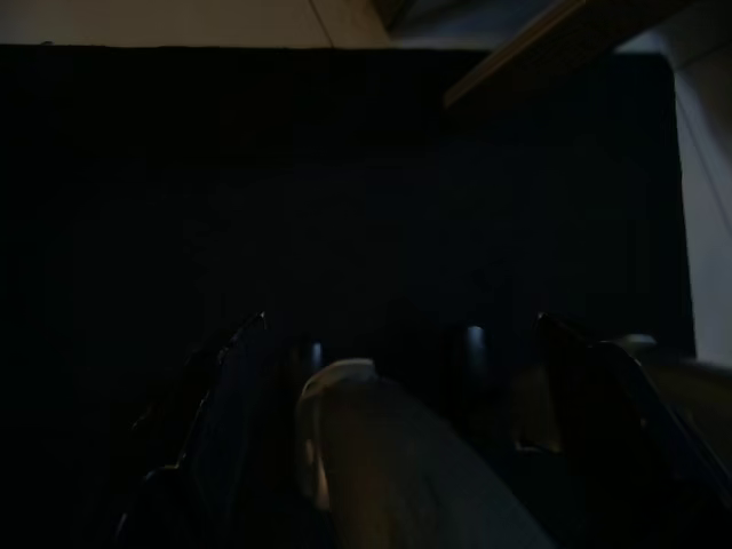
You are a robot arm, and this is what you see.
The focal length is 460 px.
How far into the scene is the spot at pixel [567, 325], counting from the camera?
About 0.106 meters.
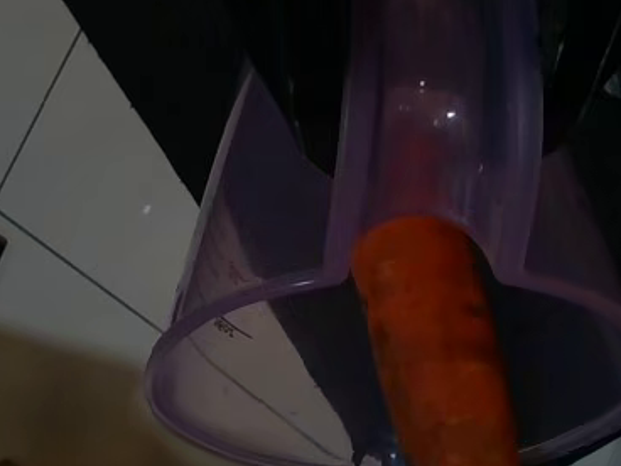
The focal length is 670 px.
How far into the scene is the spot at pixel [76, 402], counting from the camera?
About 0.846 meters.
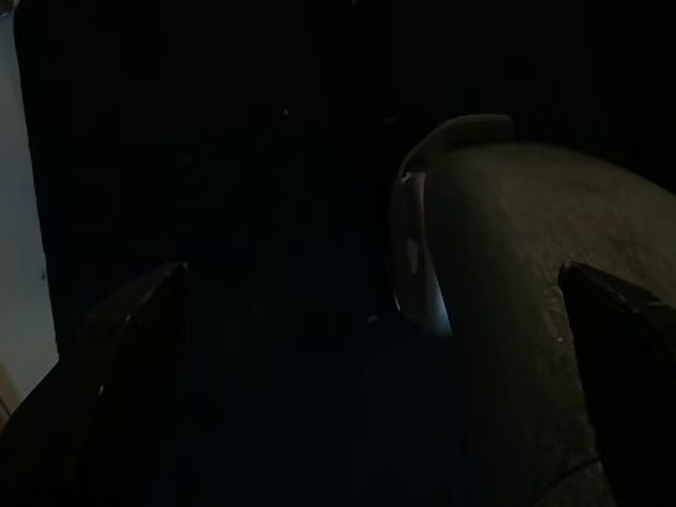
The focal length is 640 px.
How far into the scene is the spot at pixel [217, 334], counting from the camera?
About 0.639 meters.
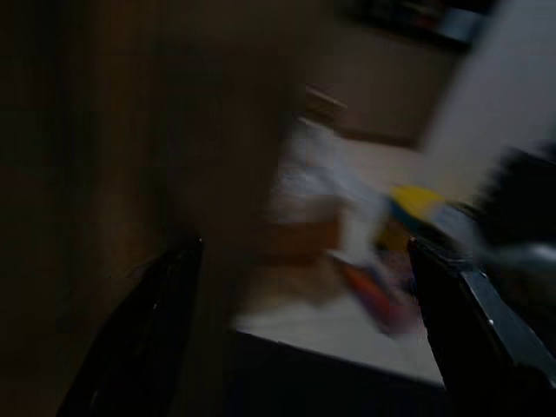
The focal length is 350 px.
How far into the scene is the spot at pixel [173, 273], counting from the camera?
About 0.086 meters.
